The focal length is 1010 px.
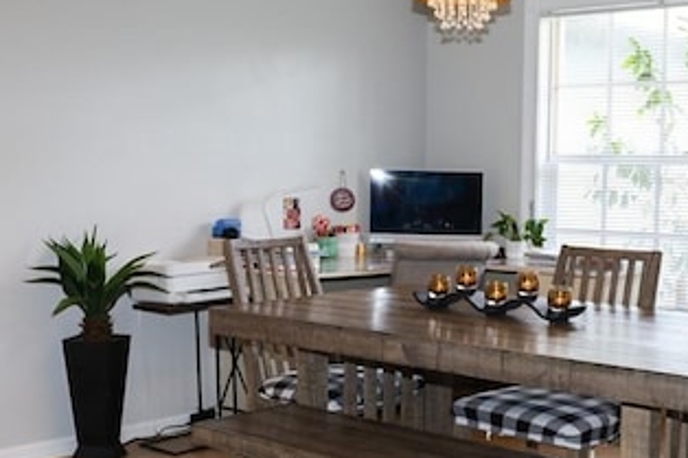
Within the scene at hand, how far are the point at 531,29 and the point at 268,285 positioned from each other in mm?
2636

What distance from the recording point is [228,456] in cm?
455

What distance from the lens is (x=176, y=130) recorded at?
4969 mm

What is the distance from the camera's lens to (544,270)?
5094mm

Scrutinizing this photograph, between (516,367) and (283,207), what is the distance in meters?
2.96

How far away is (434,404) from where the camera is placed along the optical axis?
3.64 m

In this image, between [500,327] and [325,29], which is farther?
[325,29]

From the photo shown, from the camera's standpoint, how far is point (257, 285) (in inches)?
149

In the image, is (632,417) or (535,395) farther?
(535,395)

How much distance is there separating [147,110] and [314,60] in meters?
1.10

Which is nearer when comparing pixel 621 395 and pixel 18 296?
pixel 621 395

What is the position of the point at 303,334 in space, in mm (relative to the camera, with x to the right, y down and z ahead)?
(-121, 321, 3101)

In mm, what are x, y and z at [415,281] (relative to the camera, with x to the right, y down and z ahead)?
(315, 232, 4451)

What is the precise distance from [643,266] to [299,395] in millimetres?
1362

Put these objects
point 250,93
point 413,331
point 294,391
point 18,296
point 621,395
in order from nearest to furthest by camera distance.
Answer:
1. point 621,395
2. point 413,331
3. point 294,391
4. point 18,296
5. point 250,93

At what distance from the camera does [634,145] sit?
17.6ft

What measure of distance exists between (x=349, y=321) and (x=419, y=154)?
323cm

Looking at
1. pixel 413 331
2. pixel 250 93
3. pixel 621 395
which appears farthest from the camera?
pixel 250 93

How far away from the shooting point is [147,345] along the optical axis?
4.92 meters

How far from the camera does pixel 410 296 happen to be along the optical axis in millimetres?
3693

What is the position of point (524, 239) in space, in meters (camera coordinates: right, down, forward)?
(1.00, 0.06, 5.56)

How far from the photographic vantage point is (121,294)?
15.0ft

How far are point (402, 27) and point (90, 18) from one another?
2025mm
